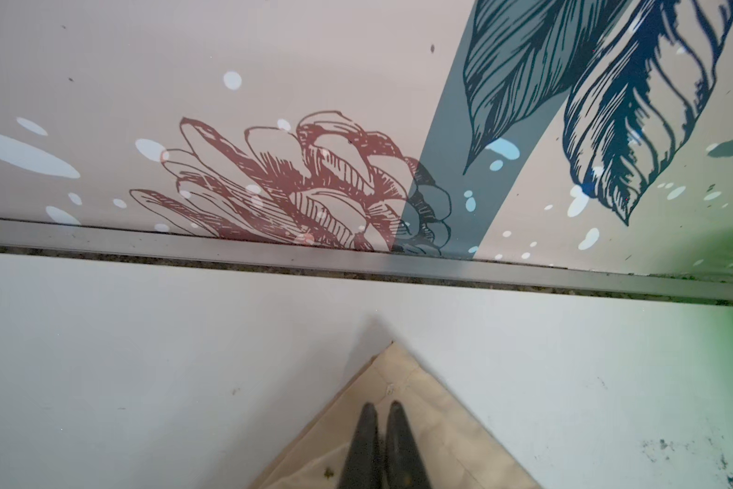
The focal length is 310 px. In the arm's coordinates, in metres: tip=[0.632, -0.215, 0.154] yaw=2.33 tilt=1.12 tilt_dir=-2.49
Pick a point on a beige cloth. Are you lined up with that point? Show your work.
Beige cloth: pixel (418, 399)
Where the gripper would land, going straight down: (332, 456)
Error right in the image: about 0.059 m
Error up in the image: about 0.031 m
Image right, in the arm's axes = (cos(yaw), sin(yaw)) = (cos(2.33), sin(2.33)) = (-0.688, 0.725)
Image up, in the arm's axes = (-sin(yaw), cos(yaw)) = (-0.725, -0.688)
Move = error right * image right + error up * image up = 0.059 * (-0.688, 0.725) + 0.031 * (-0.725, -0.688) = (-0.063, 0.021) m
Goal = tip + move = (0.632, -0.215) + (-0.063, 0.021) = (0.569, -0.194) m
Length of the move = sqrt((-0.063)^2 + 0.021^2) = 0.066 m
Lined up (within 0.02 m)? 0.066 >= 0.02, so no
